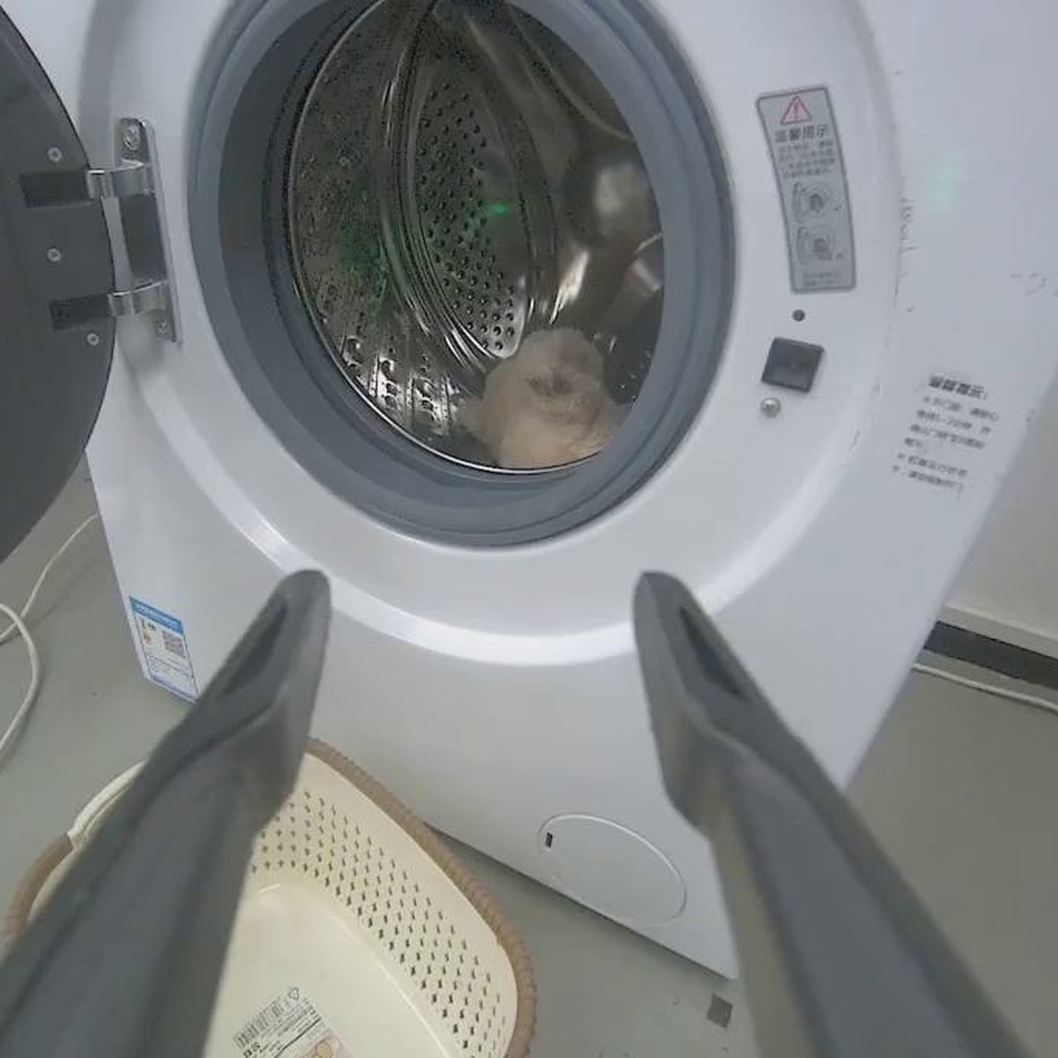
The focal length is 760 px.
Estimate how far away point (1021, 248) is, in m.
0.27
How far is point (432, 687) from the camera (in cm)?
56.0
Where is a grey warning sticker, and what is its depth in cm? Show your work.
Location: (806, 189)
Edge pixels: (792, 90), (830, 290)
Apparent size = √((830 - 792)² + (290 - 90)²) = 204 px
Real size ≈ 8.2 cm
Distance = focal length · real size / apparent size = 760 · 8.2 / 204 = 30.5 cm
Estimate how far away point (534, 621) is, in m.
0.50
